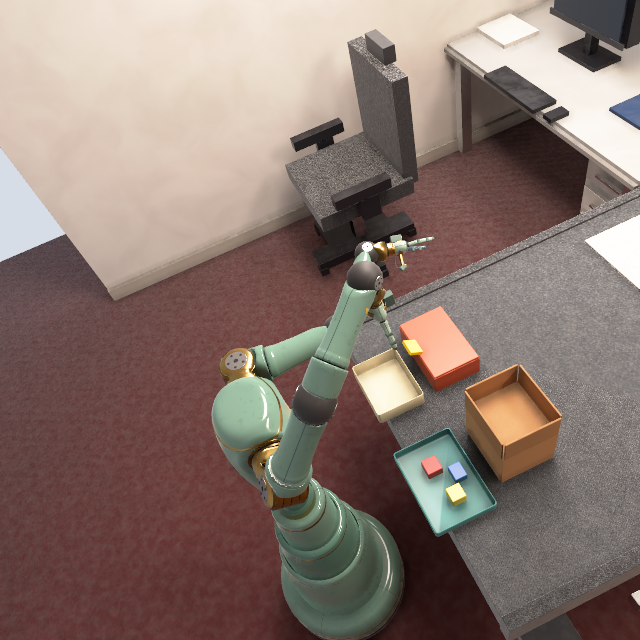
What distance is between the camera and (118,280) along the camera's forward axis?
362.0 centimetres

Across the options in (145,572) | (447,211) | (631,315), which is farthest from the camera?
(447,211)

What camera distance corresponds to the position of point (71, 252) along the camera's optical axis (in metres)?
4.103

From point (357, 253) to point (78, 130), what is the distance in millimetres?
2035

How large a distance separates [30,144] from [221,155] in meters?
0.981

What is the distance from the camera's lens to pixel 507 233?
130.54 inches

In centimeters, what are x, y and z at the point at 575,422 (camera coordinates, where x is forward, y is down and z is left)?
(178.8, 32.0, -79.6)

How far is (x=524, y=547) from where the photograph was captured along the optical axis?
62.93 inches

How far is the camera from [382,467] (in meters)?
2.598

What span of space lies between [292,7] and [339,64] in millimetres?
416

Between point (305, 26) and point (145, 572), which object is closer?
point (145, 572)

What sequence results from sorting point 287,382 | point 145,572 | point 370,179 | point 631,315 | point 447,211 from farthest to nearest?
1. point 447,211
2. point 287,382
3. point 370,179
4. point 145,572
5. point 631,315

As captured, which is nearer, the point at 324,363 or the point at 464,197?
the point at 324,363

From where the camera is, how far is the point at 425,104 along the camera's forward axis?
11.703 ft

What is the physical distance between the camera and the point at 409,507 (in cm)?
246.0

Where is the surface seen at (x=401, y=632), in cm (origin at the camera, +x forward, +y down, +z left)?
(217.4, 118.4, -30.9)

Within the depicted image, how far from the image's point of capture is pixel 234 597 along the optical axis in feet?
7.825

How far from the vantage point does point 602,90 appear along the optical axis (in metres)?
2.751

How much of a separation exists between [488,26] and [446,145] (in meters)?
0.747

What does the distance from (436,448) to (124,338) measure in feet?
7.432

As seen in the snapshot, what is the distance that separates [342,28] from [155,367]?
83.17 inches

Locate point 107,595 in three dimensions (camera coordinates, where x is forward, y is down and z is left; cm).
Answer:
(250.6, 120.3, 92.8)

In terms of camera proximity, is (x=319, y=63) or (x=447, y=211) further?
(x=447, y=211)
